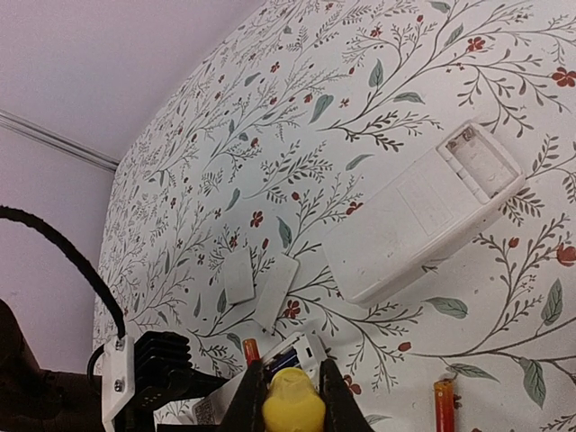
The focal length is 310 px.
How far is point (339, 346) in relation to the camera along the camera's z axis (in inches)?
7.49

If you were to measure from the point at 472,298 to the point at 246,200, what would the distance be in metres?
0.226

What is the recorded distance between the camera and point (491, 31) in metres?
0.172

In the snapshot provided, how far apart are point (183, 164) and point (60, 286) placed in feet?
1.557

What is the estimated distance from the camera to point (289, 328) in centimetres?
22.2

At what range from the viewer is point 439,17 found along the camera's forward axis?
0.209m

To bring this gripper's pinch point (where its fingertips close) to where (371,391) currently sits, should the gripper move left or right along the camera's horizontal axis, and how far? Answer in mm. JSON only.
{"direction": "right", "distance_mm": 50}

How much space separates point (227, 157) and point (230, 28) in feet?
1.170

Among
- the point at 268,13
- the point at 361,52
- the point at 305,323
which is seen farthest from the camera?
the point at 268,13

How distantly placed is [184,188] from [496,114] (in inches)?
14.82

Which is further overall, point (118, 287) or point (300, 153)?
point (118, 287)

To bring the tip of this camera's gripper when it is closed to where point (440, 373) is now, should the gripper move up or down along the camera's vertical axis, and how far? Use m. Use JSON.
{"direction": "down", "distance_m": 0.036}

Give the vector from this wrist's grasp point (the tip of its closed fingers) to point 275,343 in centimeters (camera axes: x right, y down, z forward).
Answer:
(-1.2, 4.8, 13.3)

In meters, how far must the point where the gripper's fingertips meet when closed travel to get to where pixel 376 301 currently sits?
0.101

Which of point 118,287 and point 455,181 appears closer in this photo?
point 455,181

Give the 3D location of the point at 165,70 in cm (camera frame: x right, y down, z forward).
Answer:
(-27.7, -32.1, 59.7)

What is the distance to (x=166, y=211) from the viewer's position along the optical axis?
17.17 inches

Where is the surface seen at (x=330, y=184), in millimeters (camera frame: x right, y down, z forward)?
(32, -23, 238)

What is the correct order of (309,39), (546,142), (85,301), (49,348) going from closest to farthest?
(546,142) < (309,39) < (49,348) < (85,301)

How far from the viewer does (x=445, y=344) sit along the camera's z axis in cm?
14.6

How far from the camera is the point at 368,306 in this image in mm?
183

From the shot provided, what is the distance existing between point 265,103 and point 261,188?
4.39 inches

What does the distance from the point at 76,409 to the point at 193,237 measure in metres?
0.239

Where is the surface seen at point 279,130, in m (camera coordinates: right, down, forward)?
(-0.010, -0.086, 0.306)

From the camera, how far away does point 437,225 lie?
0.506ft

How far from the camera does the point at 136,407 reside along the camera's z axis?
0.134 m

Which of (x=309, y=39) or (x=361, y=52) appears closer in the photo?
(x=361, y=52)
